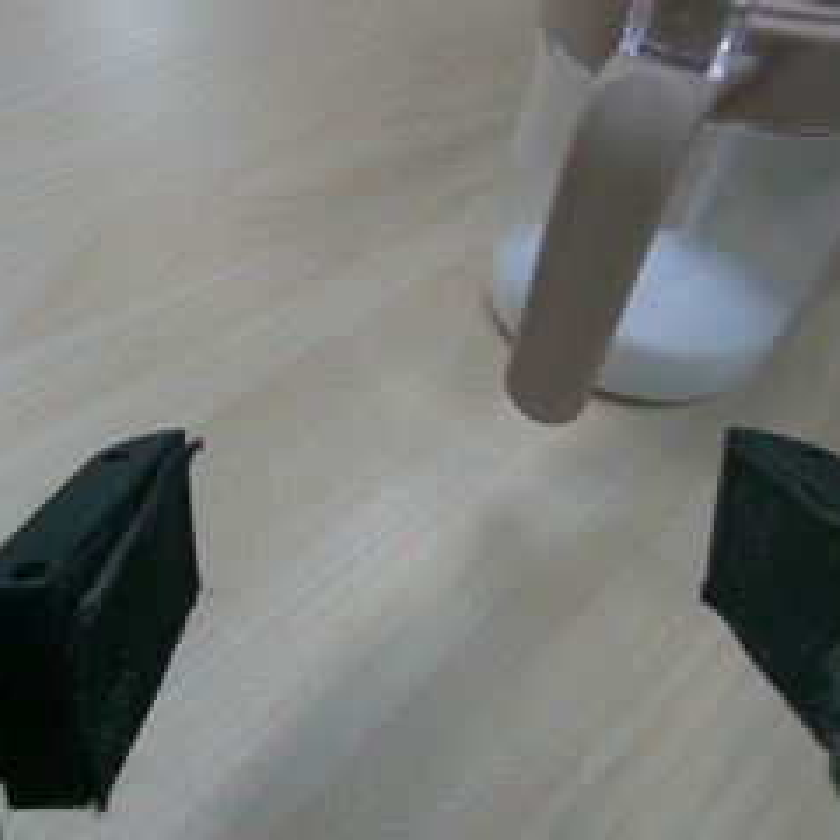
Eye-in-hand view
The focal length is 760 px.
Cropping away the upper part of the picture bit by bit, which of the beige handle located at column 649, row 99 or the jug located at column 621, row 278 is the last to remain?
the jug
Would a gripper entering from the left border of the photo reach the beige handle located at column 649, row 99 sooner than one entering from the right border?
no
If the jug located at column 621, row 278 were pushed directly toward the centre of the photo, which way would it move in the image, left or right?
left
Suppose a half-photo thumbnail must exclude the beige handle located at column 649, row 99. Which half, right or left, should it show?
left
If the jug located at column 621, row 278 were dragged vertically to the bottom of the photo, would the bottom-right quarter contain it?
yes
